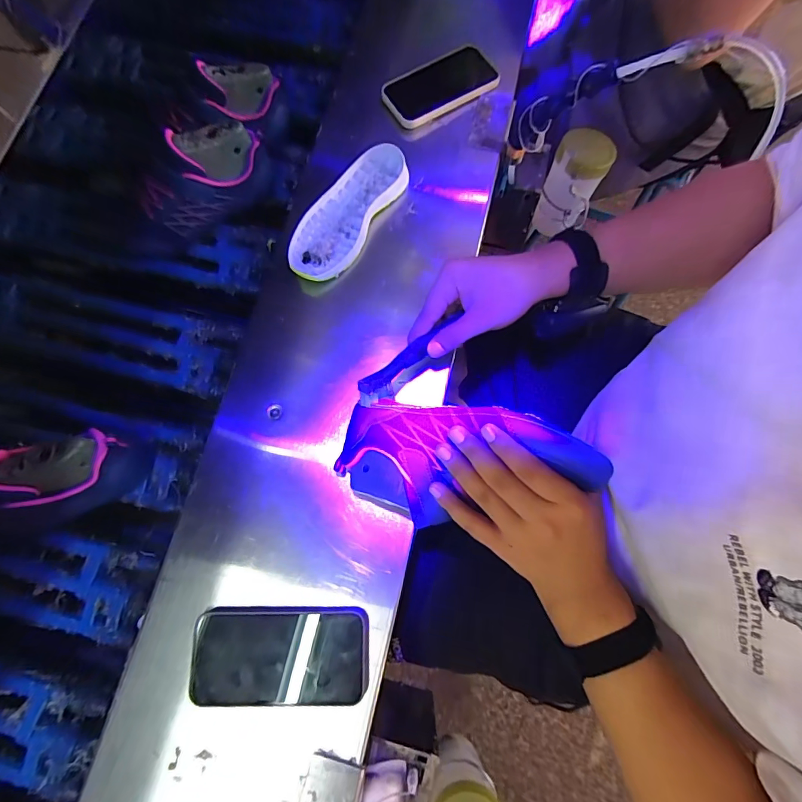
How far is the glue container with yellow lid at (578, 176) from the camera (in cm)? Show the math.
Endpoints: (598, 130), (544, 237)
True span ≈ 17.3 cm
Span in pixels = √((598 − 544)² + (237 − 130)²) = 120 px
Focal length ≈ 420 px
Depth = focal length × true span / span in pixels = 420 × 17.3 / 120 = 60.5 cm
